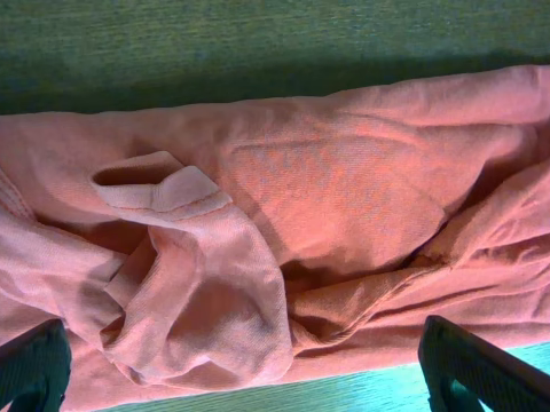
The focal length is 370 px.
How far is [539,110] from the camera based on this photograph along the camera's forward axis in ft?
0.632

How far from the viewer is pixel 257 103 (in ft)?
0.483

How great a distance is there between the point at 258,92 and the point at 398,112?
0.206ft

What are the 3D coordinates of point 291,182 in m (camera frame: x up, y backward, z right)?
(0.009, -0.141, 0.006)

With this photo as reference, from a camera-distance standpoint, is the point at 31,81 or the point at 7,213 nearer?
the point at 7,213

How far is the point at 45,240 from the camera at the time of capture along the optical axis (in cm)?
12.8

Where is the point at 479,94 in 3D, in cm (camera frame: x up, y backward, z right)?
(5.0, -17.3, 9.2)

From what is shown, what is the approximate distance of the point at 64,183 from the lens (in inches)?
5.14

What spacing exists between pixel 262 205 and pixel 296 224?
16 millimetres

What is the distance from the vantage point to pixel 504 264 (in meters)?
0.201

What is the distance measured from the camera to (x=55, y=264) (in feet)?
0.444

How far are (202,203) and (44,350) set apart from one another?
0.064 meters

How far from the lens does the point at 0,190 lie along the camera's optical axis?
122mm

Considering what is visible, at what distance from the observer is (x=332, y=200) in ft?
0.482

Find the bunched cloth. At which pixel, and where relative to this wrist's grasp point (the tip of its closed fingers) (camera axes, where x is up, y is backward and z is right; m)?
(222, 229), offset (0.025, -0.041, -0.011)

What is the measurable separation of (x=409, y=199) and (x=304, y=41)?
8.7cm

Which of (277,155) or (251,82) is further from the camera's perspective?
(251,82)

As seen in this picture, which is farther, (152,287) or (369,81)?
(369,81)
